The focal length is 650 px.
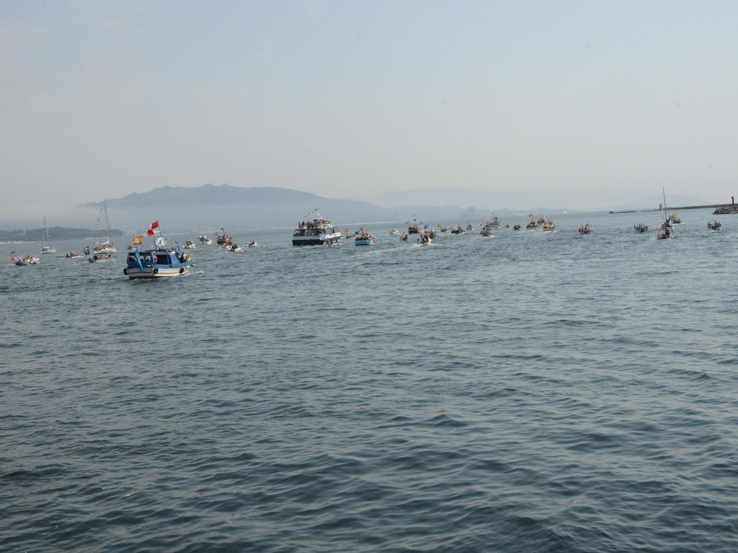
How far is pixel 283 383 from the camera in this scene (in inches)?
1039

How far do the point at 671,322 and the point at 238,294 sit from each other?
39720mm

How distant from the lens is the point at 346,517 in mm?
14558

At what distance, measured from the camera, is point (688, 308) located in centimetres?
3976

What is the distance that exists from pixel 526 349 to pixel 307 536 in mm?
18972

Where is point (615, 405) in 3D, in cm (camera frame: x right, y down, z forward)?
(800, 421, 2116)

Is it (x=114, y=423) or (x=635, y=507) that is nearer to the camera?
(x=635, y=507)

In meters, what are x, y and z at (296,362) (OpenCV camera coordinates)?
(-3.36, 3.98, 30.31)

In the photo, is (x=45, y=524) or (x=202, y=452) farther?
(x=202, y=452)

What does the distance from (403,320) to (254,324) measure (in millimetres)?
9848

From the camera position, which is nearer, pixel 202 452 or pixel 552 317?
pixel 202 452

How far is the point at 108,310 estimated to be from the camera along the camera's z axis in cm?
5482

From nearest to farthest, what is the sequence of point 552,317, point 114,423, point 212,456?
point 212,456 < point 114,423 < point 552,317

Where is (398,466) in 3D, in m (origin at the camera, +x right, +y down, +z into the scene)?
(0.79, 5.00, 17.23)

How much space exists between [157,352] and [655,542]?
27.7 metres

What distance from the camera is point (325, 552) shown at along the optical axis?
1308 cm

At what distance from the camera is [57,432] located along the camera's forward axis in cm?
2154

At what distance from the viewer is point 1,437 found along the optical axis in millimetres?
21337

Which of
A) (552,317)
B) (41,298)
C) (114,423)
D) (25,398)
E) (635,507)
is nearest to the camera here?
(635,507)

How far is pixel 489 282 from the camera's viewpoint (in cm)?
6267

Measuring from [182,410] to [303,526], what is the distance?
10506 mm

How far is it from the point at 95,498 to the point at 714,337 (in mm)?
27242

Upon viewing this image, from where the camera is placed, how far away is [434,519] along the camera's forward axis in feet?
46.4
